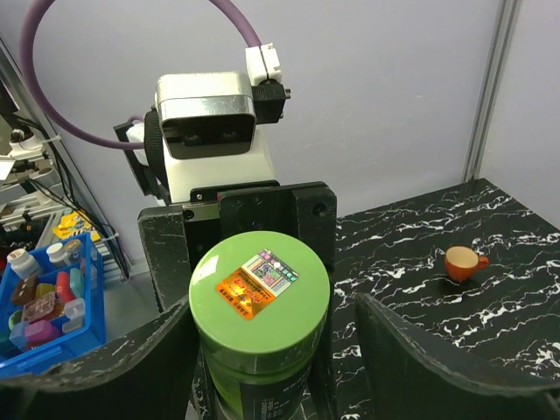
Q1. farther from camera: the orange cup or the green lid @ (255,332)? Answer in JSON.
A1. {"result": "orange cup"}

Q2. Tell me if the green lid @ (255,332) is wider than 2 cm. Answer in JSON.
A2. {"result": true}

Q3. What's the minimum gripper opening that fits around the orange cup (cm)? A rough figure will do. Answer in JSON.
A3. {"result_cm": 6}

